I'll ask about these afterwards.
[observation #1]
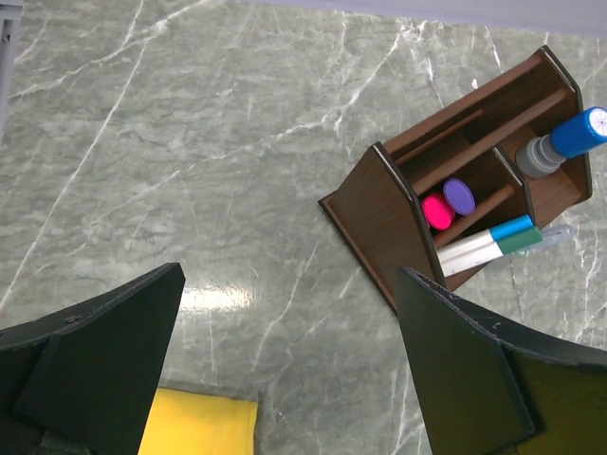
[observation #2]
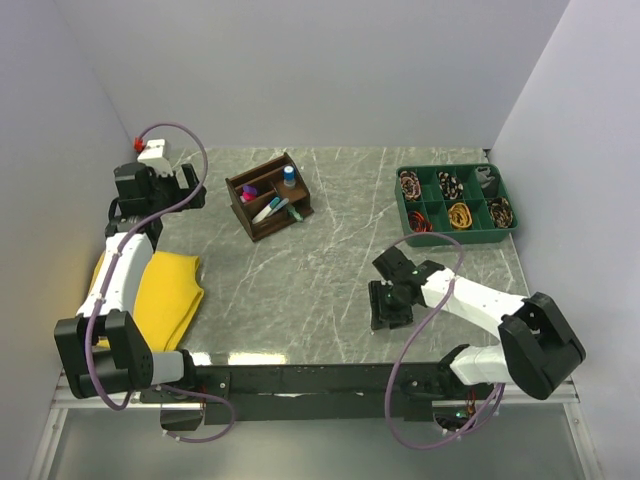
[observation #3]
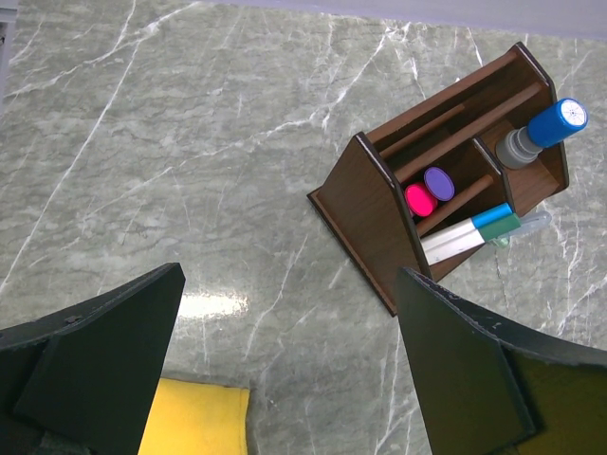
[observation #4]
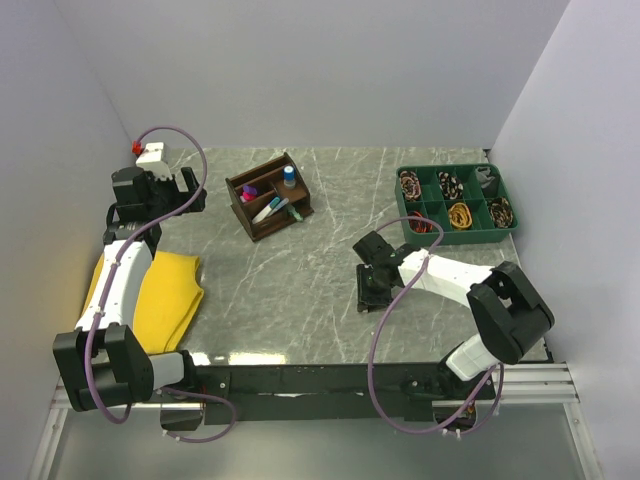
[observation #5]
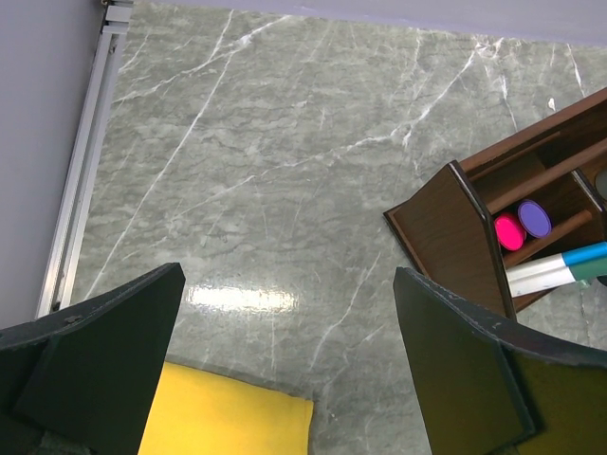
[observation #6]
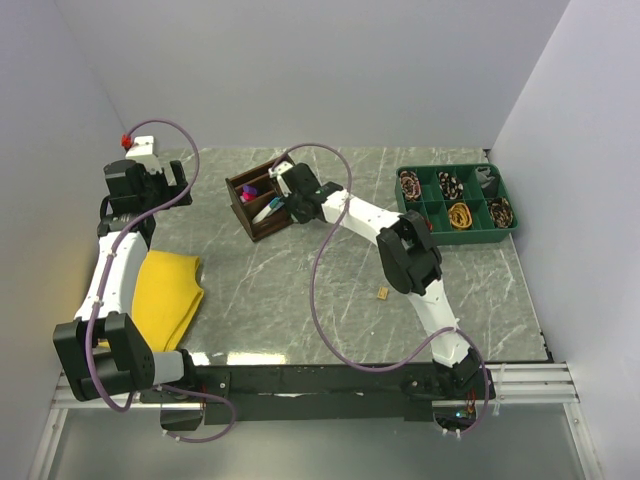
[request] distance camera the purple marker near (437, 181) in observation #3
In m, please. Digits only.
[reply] 0.259
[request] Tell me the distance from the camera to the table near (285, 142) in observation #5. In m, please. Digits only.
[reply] 0.397
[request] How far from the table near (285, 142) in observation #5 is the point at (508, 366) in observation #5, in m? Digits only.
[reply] 0.355
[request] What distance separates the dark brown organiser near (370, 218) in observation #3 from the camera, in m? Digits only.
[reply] 0.297
